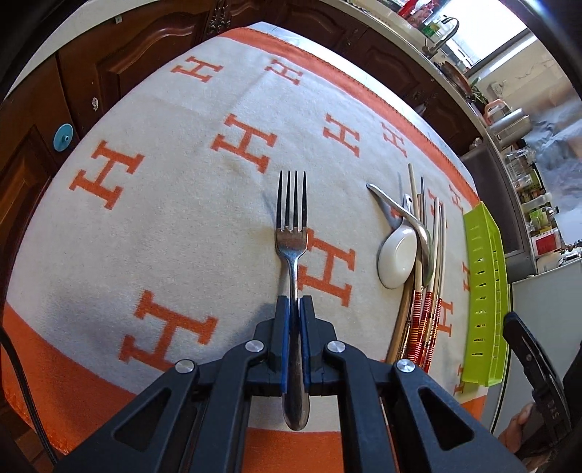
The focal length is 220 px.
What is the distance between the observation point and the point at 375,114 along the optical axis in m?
0.270

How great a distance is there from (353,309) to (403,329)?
0.059 metres

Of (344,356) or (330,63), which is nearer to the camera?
(344,356)

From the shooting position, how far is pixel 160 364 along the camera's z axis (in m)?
0.095

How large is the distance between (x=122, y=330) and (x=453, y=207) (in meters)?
0.435

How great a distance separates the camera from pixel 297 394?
0.102 meters

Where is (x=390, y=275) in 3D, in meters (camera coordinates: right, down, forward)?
(0.085, 0.024, 0.173)

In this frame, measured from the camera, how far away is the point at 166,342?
3.97 inches

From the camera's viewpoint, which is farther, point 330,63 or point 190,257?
point 330,63

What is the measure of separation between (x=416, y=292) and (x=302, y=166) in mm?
148

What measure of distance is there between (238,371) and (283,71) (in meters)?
0.299

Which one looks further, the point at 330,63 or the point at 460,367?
the point at 330,63

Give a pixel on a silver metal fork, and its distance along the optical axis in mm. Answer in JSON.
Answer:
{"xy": [291, 233], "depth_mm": 143}

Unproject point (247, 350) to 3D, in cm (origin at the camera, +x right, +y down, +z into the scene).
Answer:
(-1.6, 3.9, 7.7)

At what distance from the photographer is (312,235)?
159mm

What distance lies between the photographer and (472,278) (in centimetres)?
25.6

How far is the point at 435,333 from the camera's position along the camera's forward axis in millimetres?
185

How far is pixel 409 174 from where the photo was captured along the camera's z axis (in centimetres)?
25.1
